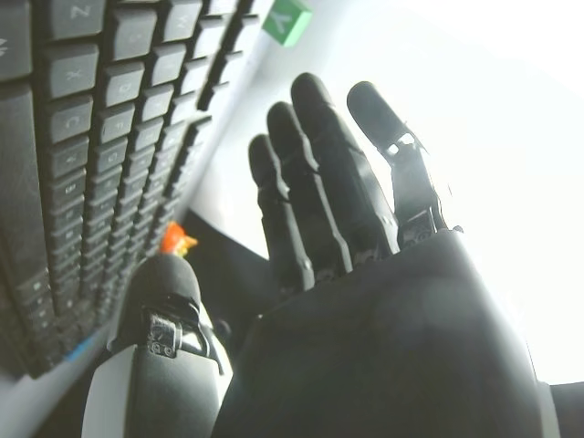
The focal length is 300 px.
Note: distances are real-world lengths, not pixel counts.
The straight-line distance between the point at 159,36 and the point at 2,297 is 16.4 cm.
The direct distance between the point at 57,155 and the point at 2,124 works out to 2.9 cm.
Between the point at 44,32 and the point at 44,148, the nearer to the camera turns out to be the point at 44,32.
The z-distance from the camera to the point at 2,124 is 8.6 cm.
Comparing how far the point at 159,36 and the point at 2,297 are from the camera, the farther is the point at 2,297.
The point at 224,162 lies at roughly 54.2 cm from the camera.
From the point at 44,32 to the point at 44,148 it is 4.6 cm.
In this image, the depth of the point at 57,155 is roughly 11.4 cm.
